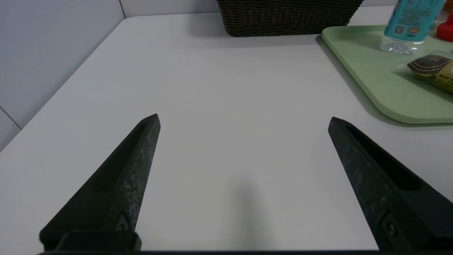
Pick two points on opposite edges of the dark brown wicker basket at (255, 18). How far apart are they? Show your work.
Actual size ≈ 23.7 cm
Edges: (223, 18), (350, 18)
Size in pixels = 350 - 223 = 127 px
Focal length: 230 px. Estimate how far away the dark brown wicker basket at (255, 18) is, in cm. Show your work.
Distance from the camera = focal length × actual size / size in pixels = 230 × 23.7 / 127 = 42.9 cm
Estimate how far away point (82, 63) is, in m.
0.403
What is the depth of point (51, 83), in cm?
32.7
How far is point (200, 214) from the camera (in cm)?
18.5
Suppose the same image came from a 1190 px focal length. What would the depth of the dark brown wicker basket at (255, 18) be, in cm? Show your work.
Distance from the camera = focal length × actual size / size in pixels = 1190 × 23.7 / 127 = 222.1 cm
